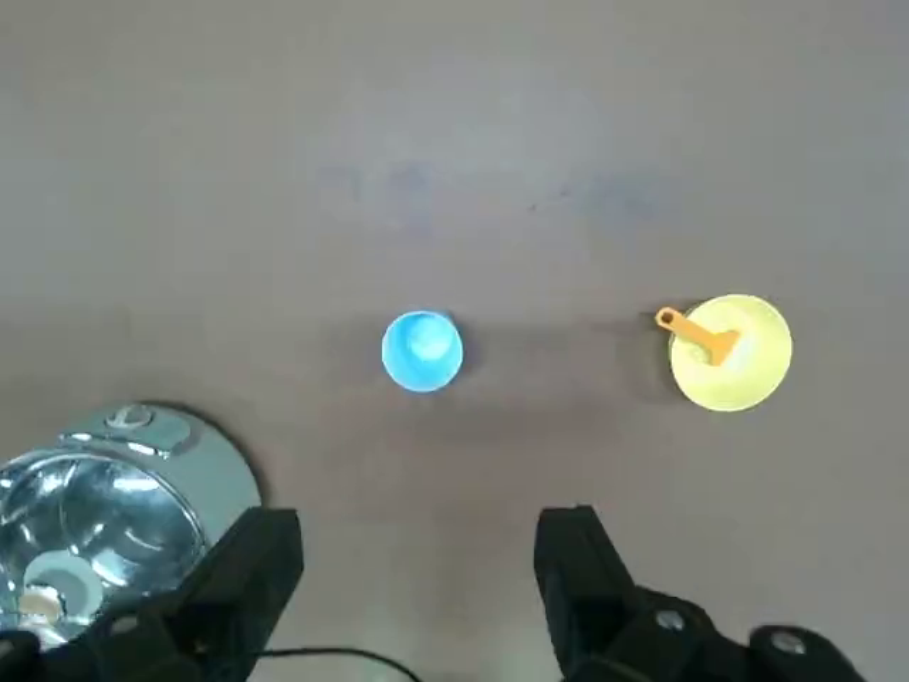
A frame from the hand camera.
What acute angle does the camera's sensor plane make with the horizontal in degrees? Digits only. 11
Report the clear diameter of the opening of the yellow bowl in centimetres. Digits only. 10.9
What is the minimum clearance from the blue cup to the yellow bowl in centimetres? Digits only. 20.7
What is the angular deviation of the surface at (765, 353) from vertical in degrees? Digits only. 26
